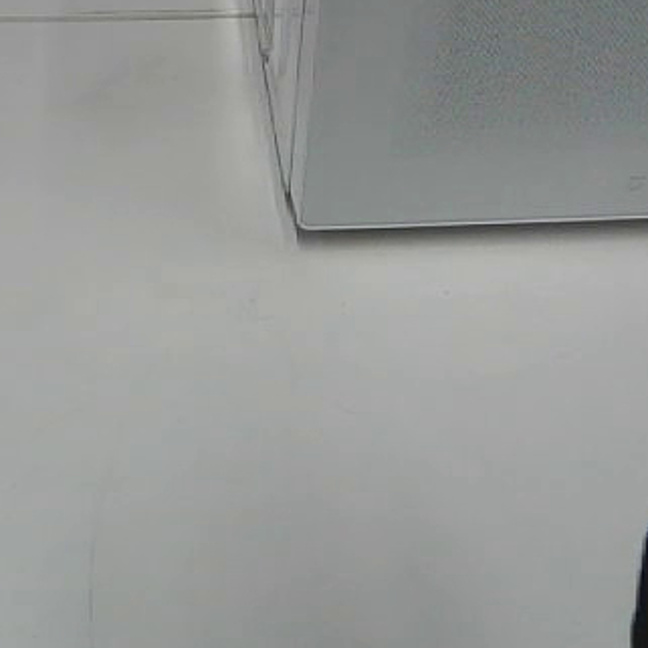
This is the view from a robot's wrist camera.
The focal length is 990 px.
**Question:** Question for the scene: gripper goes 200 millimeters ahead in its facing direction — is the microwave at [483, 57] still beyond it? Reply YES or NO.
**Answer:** YES.

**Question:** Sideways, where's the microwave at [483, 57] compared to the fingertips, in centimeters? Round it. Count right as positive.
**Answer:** 13

